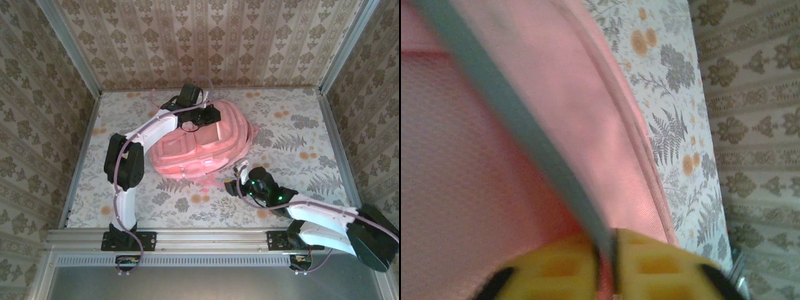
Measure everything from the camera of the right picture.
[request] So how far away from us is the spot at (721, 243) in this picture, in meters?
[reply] 0.558
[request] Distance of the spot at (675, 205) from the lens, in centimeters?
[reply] 42.5
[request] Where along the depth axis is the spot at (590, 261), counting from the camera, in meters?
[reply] 0.071
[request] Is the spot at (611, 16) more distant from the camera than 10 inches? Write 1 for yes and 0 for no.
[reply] 1
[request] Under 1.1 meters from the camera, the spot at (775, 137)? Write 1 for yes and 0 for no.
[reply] 1
